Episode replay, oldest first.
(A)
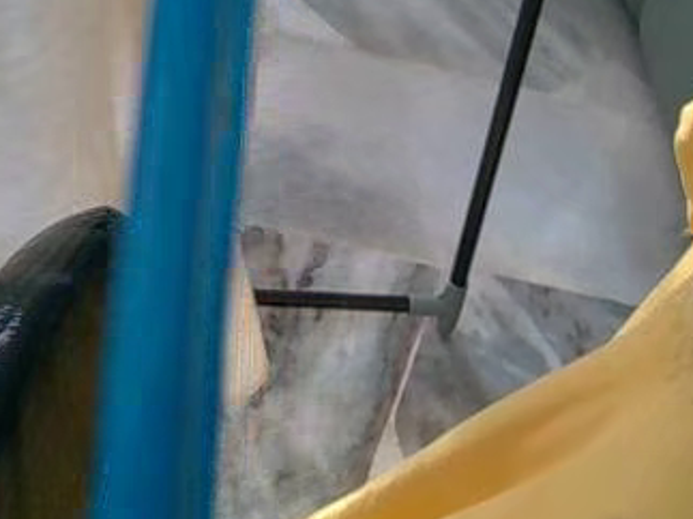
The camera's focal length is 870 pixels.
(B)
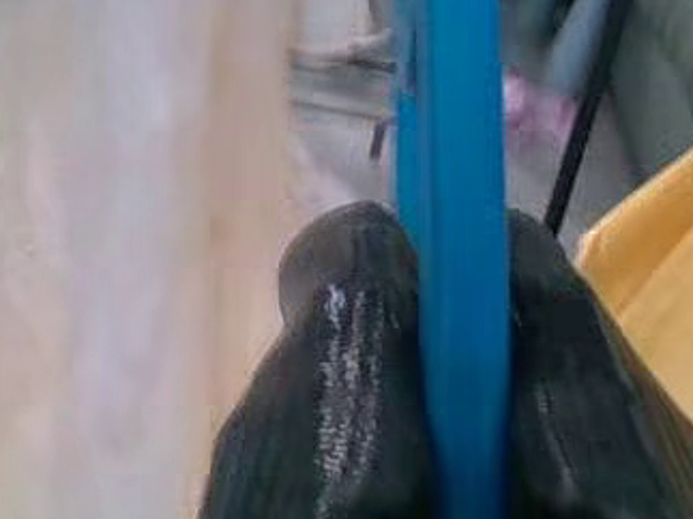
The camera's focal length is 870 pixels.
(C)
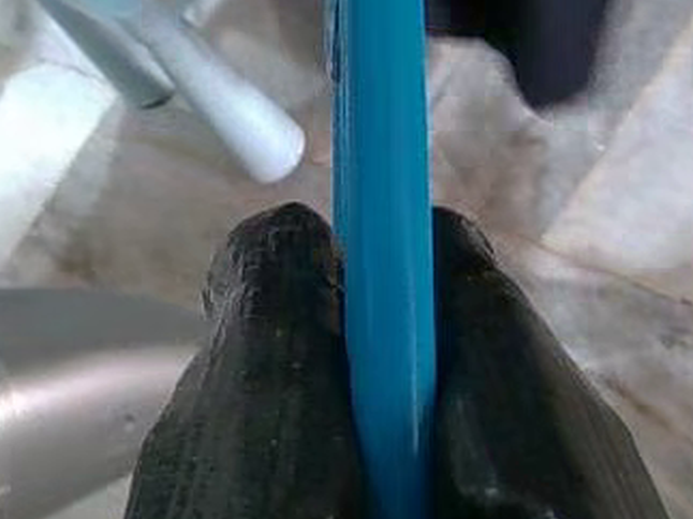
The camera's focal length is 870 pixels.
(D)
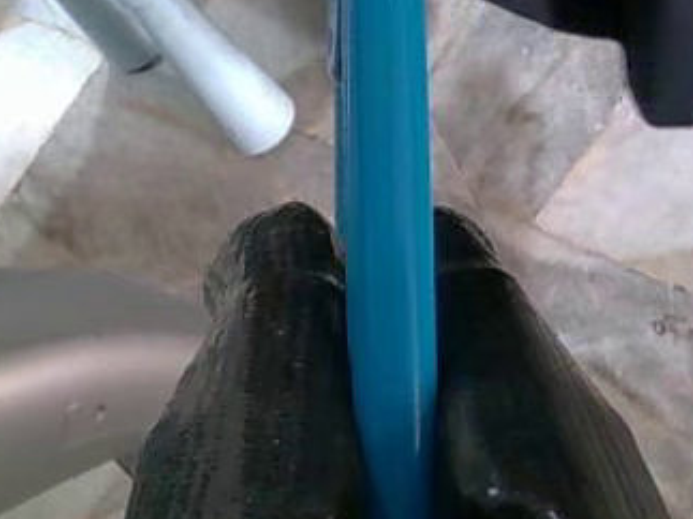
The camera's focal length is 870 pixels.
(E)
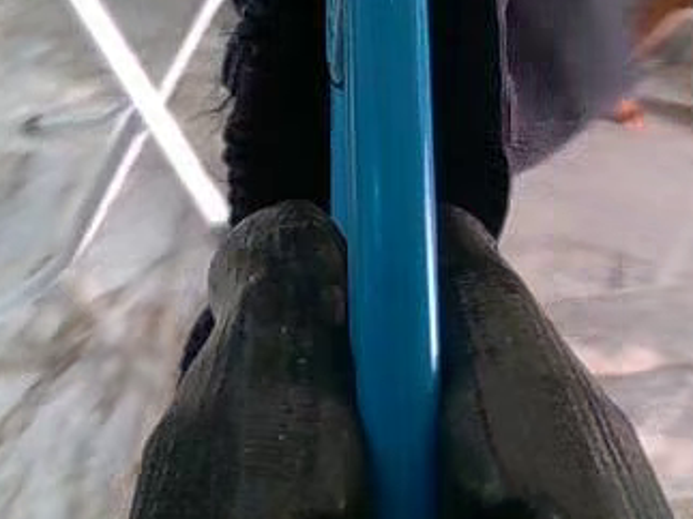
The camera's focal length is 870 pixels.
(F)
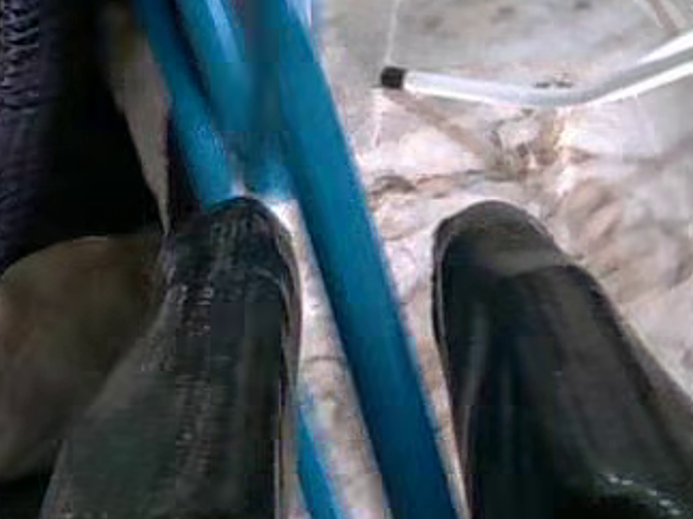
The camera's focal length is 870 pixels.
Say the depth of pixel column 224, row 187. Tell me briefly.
Maybe 11.4 cm.

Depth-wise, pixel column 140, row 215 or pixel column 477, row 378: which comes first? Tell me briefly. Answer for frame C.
Pixel column 477, row 378, by the look of it.

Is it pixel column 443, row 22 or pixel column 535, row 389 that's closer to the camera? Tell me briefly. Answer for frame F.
pixel column 535, row 389

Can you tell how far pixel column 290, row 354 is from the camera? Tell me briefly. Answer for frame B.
About 6.8 cm from the camera.

